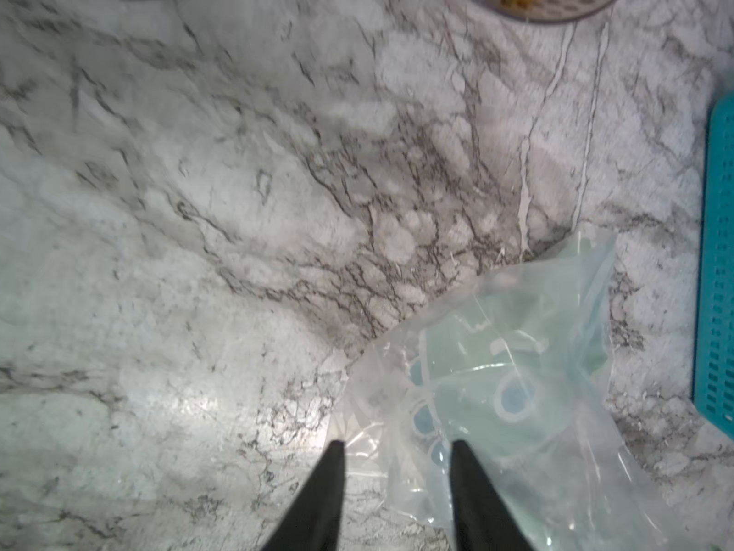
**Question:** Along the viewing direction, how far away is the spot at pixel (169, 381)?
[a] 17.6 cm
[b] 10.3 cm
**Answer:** a

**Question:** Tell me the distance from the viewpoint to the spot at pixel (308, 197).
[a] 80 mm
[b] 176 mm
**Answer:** b

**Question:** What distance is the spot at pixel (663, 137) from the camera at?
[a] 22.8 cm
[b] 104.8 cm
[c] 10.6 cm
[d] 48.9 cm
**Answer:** a

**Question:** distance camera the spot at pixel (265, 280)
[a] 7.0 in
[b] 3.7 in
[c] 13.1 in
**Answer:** a

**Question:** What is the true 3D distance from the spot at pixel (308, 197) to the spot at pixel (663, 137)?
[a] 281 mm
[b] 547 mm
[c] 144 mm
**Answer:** a

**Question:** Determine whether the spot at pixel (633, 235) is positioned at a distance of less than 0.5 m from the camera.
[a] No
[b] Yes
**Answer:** b

